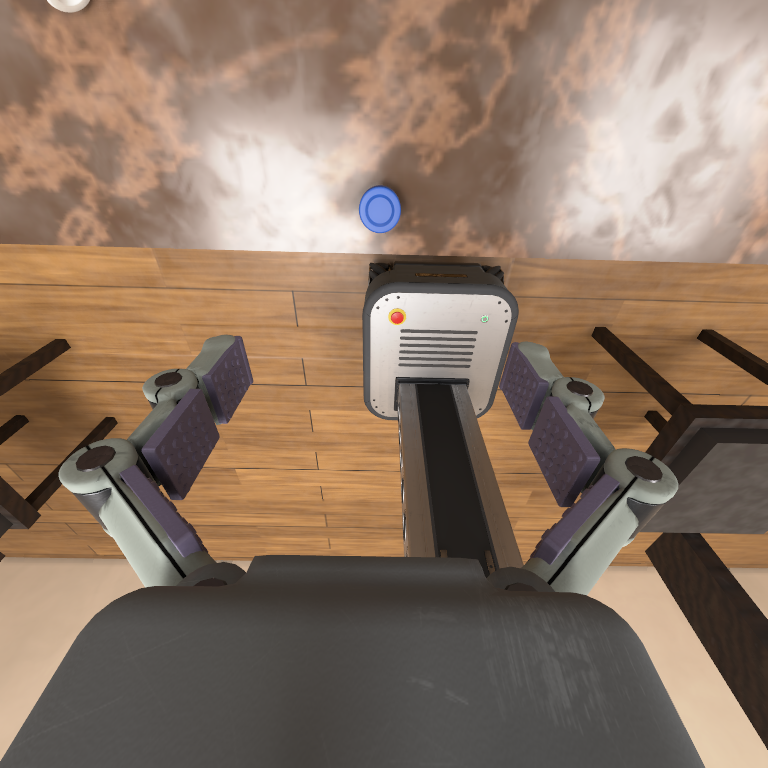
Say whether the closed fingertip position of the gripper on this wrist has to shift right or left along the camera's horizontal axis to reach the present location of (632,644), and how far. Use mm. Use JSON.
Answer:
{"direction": "right", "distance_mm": 34}

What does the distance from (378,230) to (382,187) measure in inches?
1.17

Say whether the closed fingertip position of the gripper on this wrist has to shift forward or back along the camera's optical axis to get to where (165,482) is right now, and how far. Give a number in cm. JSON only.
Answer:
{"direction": "back", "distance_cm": 4.8}

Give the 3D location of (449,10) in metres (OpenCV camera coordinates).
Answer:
(0.039, -0.224, 0.201)

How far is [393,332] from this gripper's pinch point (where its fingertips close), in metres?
0.778

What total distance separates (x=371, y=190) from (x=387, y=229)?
2.9 cm

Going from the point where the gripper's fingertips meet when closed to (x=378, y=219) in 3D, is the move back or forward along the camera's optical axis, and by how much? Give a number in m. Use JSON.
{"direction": "forward", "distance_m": 0.122}

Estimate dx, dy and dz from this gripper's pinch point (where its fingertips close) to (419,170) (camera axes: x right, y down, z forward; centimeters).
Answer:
(2.9, -15.0, 11.0)

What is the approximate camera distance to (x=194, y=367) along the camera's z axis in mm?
113

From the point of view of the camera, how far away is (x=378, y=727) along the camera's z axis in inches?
1.40

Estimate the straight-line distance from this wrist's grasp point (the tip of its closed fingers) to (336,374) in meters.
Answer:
1.170

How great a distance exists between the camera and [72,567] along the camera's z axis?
7.040 ft

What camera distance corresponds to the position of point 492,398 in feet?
3.428

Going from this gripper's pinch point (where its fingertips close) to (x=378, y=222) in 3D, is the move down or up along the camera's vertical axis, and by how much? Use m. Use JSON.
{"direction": "up", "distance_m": 0.117}

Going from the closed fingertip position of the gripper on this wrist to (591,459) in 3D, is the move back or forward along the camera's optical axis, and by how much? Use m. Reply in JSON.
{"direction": "back", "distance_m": 0.054}

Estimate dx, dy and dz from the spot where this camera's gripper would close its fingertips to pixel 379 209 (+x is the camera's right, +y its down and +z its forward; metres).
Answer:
(-0.001, -0.125, 0.117)

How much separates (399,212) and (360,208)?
0.098 feet

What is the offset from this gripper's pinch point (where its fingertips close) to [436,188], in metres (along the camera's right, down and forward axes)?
(0.043, -0.140, 0.117)

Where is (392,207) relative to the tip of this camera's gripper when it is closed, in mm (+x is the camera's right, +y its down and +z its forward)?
(9, -125, 116)

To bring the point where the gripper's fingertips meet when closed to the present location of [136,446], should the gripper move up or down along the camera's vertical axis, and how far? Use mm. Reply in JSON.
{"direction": "down", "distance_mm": 26}
